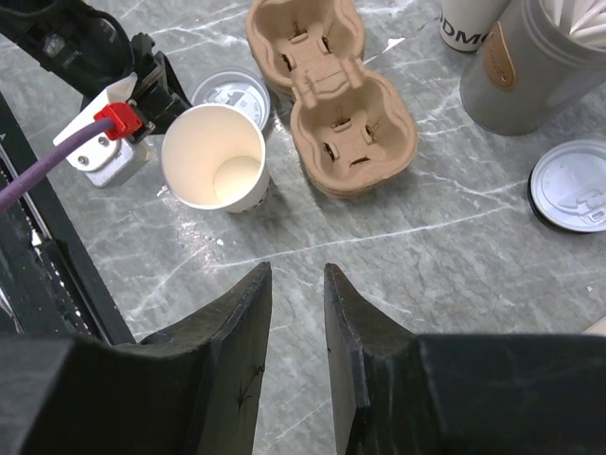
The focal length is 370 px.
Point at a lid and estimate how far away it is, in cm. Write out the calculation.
Pixel: (232, 95)
Edges: (201, 81), (270, 106)
Apparent size = √((270 - 201)² + (106 - 81)²) = 73 px
True size ≈ 8.6 cm
Depth = focal length × true size / apparent size = 370 × 8.6 / 73 = 43.6 cm
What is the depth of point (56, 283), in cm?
41.0
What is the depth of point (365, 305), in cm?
9.9
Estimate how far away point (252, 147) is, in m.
0.370
